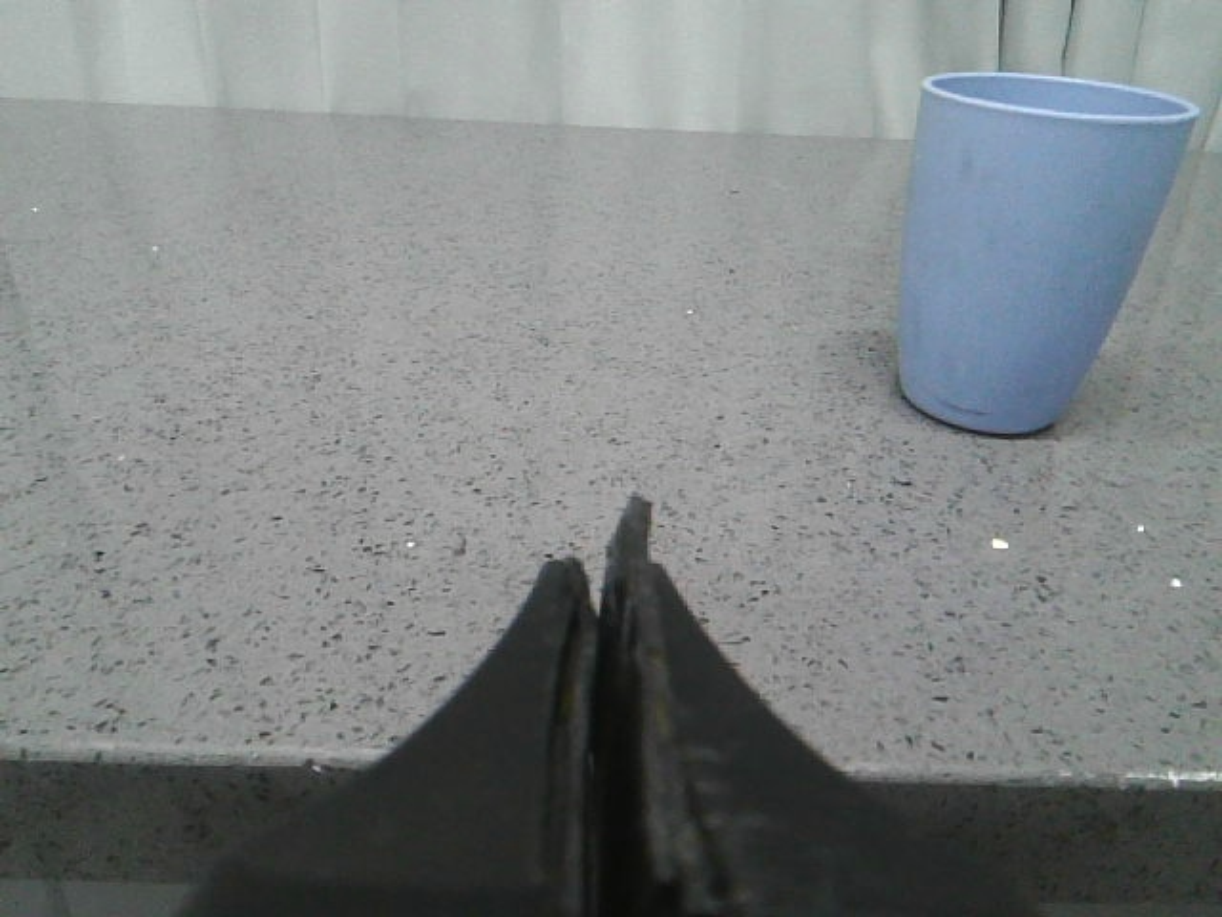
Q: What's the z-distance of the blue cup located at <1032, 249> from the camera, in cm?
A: Maybe 27.6 cm.
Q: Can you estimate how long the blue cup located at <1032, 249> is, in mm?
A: About 120 mm, I think.
